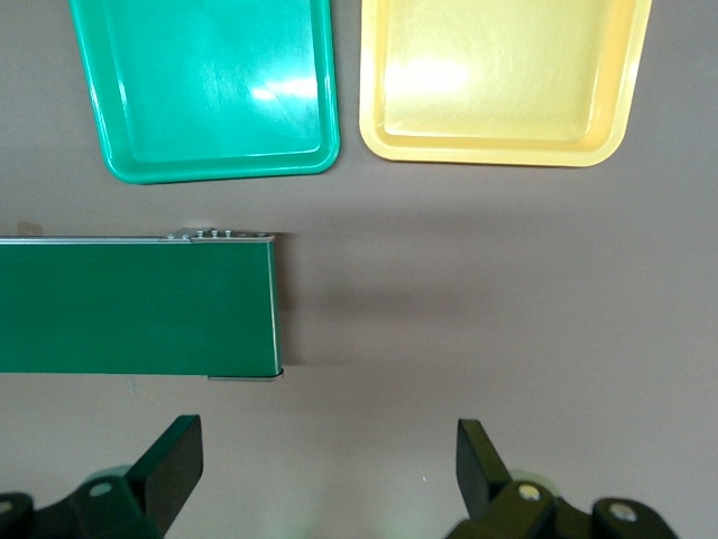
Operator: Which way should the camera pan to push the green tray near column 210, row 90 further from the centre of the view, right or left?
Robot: right
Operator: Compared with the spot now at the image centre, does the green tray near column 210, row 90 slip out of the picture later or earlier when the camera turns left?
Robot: later
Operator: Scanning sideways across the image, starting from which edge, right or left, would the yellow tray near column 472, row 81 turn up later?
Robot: left
